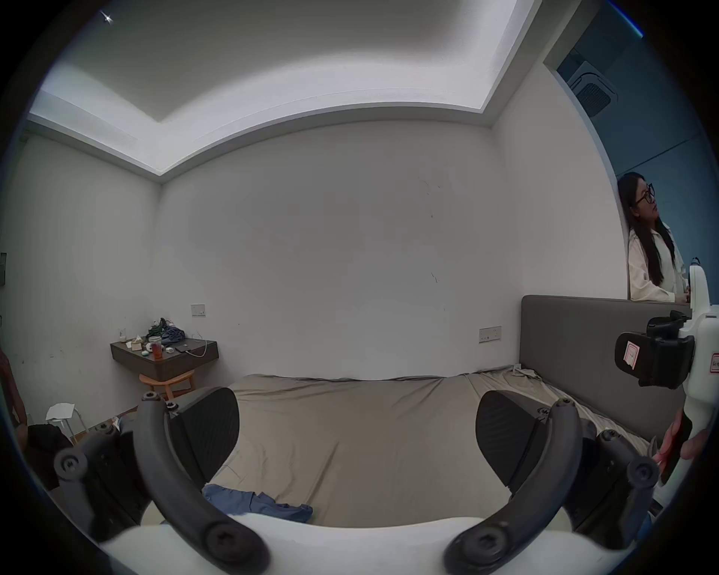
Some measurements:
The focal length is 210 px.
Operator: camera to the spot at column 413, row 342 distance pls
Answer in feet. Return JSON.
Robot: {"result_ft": 4.2}
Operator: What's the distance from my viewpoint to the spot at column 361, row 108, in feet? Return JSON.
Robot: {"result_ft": 3.8}
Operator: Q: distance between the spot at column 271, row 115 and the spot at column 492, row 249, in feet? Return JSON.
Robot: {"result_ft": 6.3}
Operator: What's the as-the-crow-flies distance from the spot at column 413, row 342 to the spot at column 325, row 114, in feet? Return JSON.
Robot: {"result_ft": 5.5}
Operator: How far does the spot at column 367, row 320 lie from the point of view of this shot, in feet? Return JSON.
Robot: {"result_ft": 4.3}
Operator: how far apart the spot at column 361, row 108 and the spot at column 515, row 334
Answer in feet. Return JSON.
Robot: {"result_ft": 6.3}
